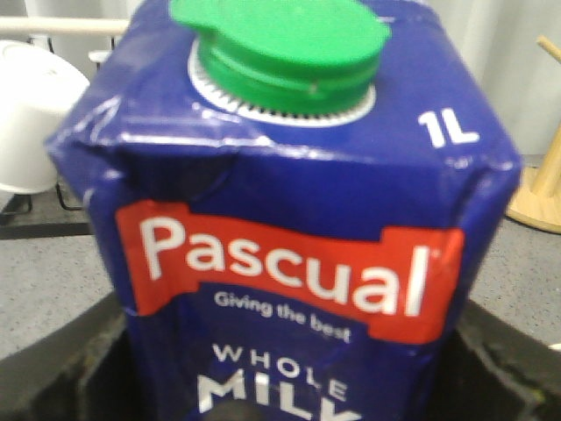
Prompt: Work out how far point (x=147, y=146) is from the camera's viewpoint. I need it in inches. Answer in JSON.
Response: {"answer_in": 2.2}

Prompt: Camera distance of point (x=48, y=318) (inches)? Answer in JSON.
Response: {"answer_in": 12.0}

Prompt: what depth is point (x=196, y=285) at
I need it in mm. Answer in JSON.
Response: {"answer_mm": 68}

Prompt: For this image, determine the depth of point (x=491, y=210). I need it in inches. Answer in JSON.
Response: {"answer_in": 2.3}

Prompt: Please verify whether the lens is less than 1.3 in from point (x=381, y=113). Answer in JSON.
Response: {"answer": false}

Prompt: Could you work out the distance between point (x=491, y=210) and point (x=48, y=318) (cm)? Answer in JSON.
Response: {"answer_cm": 32.5}

